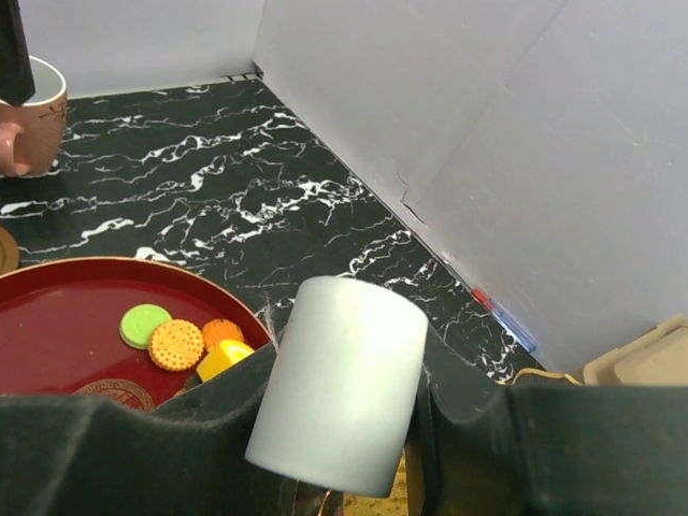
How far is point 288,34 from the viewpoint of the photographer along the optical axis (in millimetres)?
765

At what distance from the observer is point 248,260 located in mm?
555

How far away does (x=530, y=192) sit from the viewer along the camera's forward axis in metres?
0.59

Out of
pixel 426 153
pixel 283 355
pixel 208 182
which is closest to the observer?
pixel 283 355

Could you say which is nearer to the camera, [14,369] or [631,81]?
[14,369]

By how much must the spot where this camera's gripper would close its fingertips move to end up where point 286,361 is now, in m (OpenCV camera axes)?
(-0.017, 0.003, -0.049)

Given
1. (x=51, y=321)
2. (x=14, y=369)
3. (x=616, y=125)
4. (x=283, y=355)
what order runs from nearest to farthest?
(x=283, y=355)
(x=14, y=369)
(x=51, y=321)
(x=616, y=125)

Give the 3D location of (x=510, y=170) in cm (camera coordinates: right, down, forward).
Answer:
(22.0, -11.6, 60.0)

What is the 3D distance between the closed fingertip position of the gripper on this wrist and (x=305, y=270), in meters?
0.43

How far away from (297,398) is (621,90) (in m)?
0.55

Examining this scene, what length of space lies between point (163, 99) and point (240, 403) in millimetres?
679

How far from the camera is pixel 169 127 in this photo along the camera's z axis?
0.65 meters

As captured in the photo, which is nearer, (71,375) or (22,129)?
(71,375)

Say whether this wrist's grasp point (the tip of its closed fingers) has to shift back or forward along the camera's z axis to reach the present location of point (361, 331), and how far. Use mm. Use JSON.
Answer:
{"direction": "back", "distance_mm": 50}

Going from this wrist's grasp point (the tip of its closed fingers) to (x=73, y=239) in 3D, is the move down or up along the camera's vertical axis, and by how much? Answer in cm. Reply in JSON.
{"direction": "up", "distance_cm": 3.8}

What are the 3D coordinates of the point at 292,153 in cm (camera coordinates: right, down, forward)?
(-7.5, -15.8, 71.4)

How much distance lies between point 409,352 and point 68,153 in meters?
0.58

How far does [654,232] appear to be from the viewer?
19.98 inches

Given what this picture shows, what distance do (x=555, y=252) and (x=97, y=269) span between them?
0.53 metres

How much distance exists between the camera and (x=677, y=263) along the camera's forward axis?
50.0 cm

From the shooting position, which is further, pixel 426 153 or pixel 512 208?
pixel 426 153

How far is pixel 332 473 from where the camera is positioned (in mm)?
86

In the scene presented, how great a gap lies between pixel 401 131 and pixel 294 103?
20.8 centimetres

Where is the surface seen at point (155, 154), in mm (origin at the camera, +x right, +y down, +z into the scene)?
(-235, -130, 607)

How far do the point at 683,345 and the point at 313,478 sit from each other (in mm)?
445

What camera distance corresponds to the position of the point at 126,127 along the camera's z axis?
2.025 ft

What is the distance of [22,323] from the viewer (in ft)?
1.37
